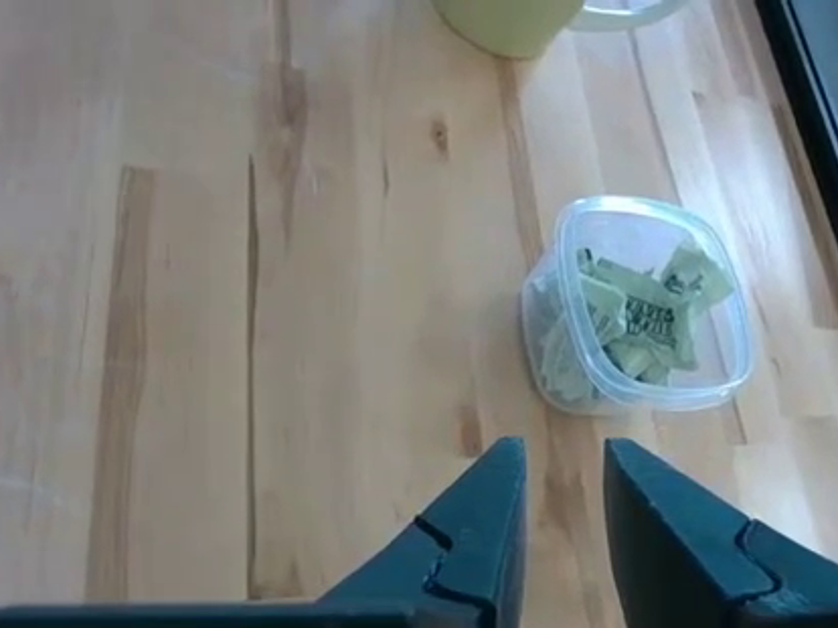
Prompt: Judging by the image, how wide do you think the smaller container at 630,229 is?
Response: 92 millimetres

Prompt: Quick check: width of the small bin at 634,347?
Response: 92 millimetres

Prompt: Taking depth into account, what's the distance between the smaller container at 630,229 and the small bin at 634,347?
Response: 48 millimetres

Prompt: What's the distance from my viewpoint to the small bin at 634,347?
Response: 262 millimetres

Prompt: How far does the camera sit from the smaller container at 630,229?
Response: 268 millimetres

